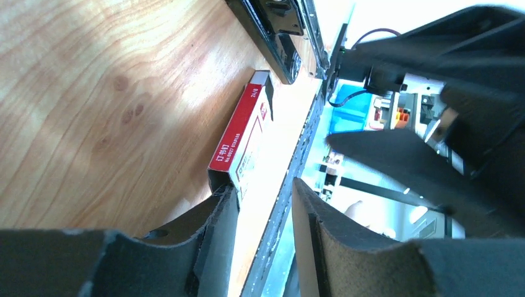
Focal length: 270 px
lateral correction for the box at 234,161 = left
